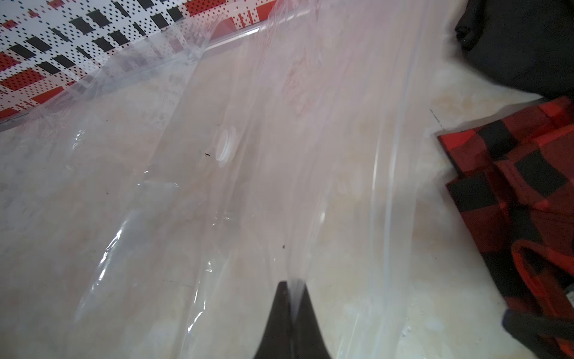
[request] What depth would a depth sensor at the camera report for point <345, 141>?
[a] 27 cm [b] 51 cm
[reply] [a] 27 cm
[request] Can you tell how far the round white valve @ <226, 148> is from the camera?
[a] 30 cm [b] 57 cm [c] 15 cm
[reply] [a] 30 cm
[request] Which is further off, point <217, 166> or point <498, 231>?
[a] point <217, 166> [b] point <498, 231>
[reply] [a] point <217, 166>
